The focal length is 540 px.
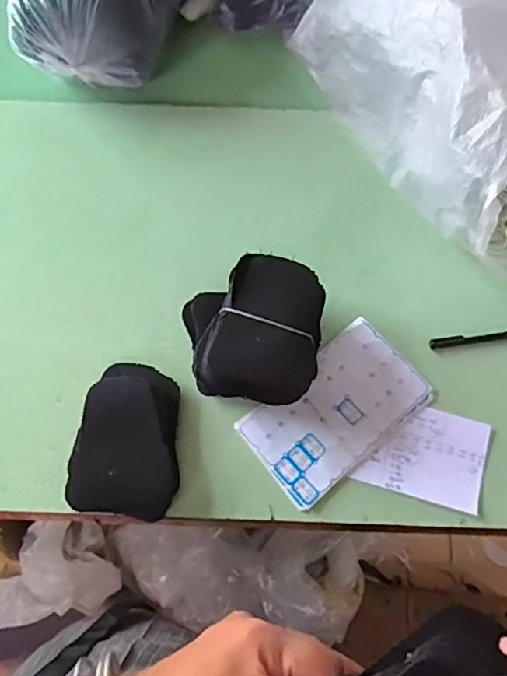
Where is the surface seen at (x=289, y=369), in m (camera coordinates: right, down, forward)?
(0.038, 0.034, 0.569)

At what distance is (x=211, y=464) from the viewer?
0.61 m

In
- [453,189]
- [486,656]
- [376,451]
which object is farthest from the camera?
[376,451]

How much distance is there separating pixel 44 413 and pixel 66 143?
0.34 metres

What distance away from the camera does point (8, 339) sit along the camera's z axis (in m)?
0.66

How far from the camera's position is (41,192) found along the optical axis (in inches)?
26.63

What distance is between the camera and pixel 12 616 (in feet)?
2.33

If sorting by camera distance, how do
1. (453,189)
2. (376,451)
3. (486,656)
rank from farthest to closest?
(376,451) > (453,189) > (486,656)

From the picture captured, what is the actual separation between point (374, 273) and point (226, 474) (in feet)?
0.98

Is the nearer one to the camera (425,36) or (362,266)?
(425,36)

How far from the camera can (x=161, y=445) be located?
1.915ft

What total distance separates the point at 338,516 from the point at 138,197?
1.466 feet

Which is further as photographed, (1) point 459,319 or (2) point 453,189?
(1) point 459,319

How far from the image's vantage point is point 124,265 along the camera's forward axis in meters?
0.66

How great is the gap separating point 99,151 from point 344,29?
1.091ft

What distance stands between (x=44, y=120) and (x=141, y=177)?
158mm

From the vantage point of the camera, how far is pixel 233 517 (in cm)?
59.7

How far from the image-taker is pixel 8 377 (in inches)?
25.55

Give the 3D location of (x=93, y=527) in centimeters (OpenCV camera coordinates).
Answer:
(-22.8, 26.9, 77.2)

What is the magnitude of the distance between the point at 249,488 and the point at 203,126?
445 mm

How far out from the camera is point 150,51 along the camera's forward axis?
2.151ft

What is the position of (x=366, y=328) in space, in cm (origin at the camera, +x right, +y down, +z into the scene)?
(13.6, -1.1, 64.7)

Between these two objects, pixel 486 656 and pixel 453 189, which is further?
pixel 453 189
